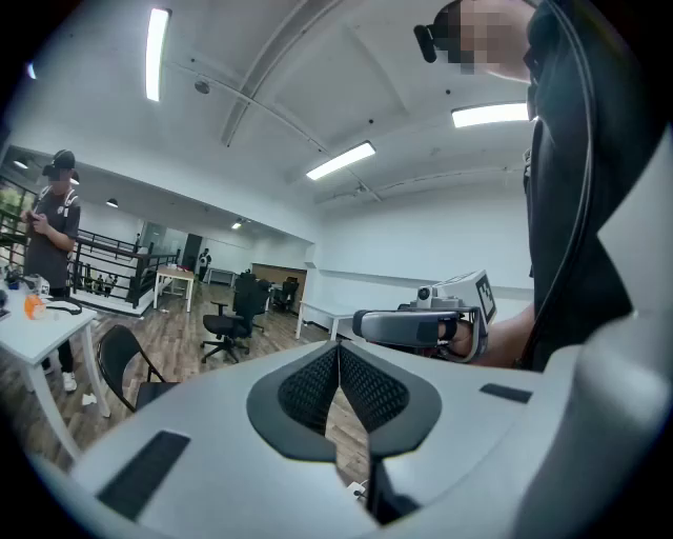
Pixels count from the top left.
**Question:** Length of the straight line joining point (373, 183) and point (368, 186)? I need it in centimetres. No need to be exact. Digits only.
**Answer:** 12

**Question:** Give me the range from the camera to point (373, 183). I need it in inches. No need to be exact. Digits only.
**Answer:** 111

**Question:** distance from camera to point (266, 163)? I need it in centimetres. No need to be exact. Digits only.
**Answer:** 293

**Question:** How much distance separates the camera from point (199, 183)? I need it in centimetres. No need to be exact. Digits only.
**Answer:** 209

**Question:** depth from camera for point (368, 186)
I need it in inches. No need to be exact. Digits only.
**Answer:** 114

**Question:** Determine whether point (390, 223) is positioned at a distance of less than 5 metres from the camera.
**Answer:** yes

